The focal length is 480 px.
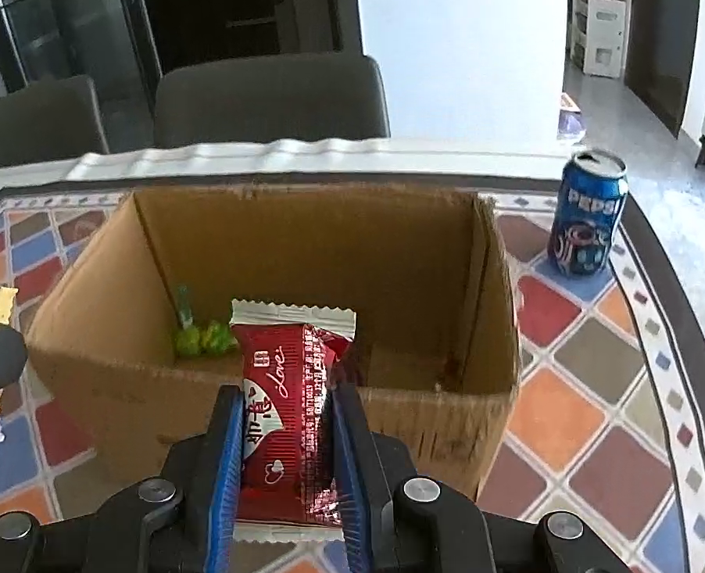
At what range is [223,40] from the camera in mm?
2977

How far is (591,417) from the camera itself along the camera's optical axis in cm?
31.3

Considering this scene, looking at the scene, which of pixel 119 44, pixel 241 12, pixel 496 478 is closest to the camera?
pixel 496 478

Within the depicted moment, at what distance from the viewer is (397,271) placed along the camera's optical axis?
1.009 ft

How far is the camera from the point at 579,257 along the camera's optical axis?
0.401 m

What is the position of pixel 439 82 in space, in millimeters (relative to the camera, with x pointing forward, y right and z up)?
(1281, 263, 577)

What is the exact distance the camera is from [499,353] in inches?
8.12

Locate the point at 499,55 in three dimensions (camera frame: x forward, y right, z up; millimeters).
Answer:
(1204, 431, 639)

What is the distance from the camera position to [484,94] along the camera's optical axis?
4.241 ft

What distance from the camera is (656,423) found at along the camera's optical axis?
0.301 m

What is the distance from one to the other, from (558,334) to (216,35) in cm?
333.2

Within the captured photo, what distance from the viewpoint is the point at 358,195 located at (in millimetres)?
276

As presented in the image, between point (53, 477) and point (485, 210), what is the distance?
349mm

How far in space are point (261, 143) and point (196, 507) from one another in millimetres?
674

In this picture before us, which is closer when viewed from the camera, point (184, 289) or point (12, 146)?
point (184, 289)

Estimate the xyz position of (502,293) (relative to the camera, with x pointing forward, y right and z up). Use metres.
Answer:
(0.208, 0.067, -0.003)

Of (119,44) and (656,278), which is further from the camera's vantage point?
(119,44)

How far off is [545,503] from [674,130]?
2.826 m

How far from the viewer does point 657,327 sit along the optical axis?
14.30 inches

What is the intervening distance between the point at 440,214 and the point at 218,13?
3305mm

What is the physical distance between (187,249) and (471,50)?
1.180 metres

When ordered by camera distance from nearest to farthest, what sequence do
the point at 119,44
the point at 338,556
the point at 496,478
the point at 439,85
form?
the point at 338,556
the point at 496,478
the point at 439,85
the point at 119,44

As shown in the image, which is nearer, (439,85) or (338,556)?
(338,556)
